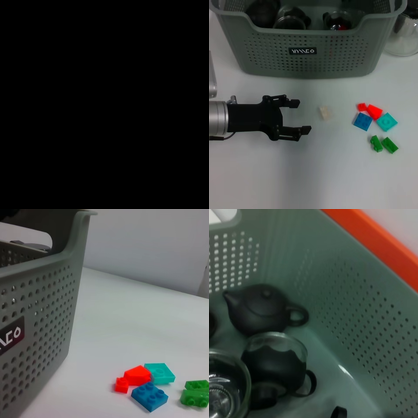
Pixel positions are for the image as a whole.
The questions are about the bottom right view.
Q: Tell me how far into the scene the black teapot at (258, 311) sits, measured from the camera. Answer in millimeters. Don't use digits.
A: three hundred thirty-eight millimetres
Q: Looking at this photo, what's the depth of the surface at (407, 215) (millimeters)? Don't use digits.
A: two hundred fifty-three millimetres
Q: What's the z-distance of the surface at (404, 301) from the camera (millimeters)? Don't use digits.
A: two hundred sixty-three millimetres
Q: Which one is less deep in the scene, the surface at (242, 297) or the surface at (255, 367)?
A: the surface at (255, 367)
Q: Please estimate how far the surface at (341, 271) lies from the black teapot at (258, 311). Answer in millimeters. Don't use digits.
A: one hundred thirteen millimetres
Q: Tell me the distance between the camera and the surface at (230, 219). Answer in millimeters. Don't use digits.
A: two hundred ninety-seven millimetres
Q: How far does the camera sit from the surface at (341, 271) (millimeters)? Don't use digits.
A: three hundred eight millimetres
